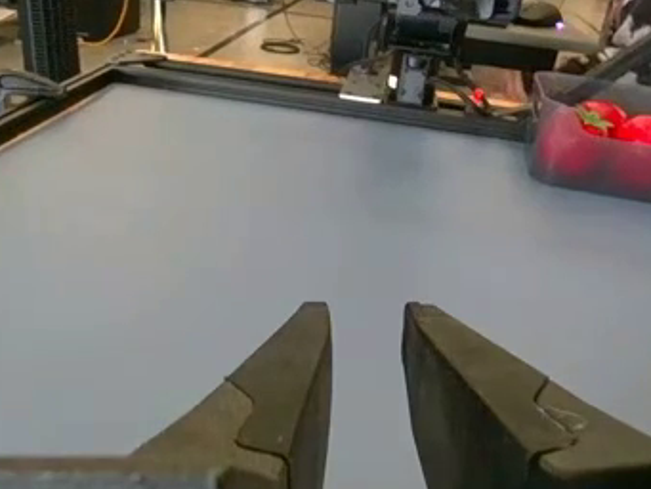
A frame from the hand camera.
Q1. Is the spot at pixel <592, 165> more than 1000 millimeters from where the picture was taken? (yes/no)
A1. No.

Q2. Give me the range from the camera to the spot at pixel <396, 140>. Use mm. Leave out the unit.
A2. 675

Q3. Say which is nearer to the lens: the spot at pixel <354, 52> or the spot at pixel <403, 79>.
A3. spot at pixel <403, 79>

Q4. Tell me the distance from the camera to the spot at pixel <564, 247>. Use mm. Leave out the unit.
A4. 504

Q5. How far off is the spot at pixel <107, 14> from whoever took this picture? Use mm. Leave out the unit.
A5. 3590

